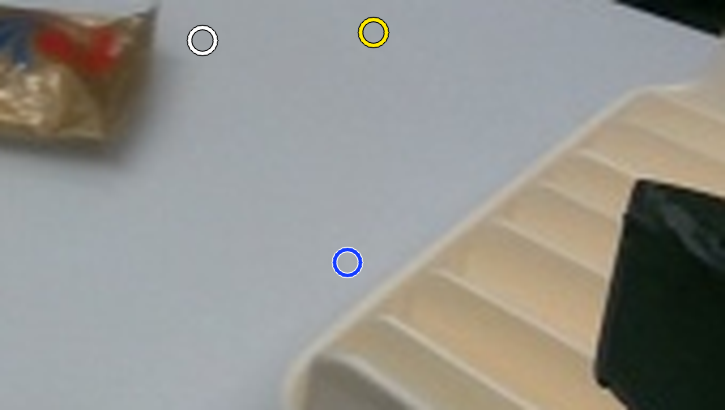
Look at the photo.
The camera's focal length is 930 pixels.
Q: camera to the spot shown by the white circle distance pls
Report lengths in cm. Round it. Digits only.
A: 45
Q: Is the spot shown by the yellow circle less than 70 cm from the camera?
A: Yes
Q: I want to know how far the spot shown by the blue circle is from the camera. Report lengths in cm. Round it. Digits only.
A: 34
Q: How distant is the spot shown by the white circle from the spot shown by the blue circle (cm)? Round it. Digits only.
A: 17
